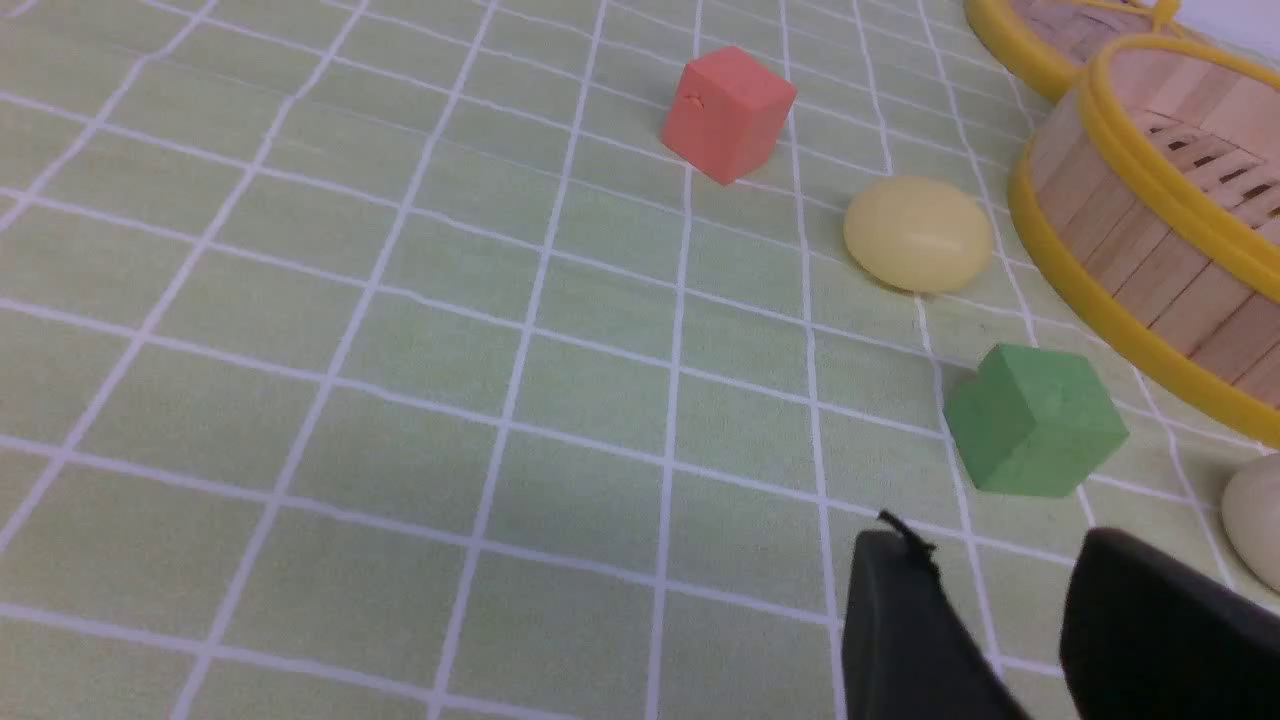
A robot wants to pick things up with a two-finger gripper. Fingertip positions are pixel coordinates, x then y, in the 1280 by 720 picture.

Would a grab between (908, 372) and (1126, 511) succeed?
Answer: Yes

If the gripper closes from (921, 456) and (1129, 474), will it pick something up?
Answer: Yes

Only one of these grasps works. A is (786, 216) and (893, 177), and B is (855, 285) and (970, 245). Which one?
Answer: B

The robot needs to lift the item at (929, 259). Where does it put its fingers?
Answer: [[802, 233], [1007, 275]]

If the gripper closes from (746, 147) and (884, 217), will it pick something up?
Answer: No

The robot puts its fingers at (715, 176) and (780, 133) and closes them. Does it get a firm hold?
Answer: Yes

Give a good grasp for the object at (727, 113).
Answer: [[668, 96], [773, 174]]

